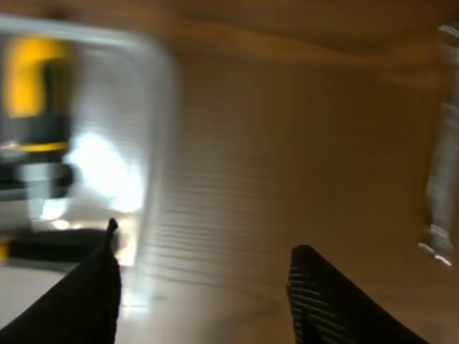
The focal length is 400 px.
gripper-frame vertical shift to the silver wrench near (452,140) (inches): down by 1.8
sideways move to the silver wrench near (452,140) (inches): right by 6.6
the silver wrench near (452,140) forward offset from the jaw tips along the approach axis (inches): 6.7
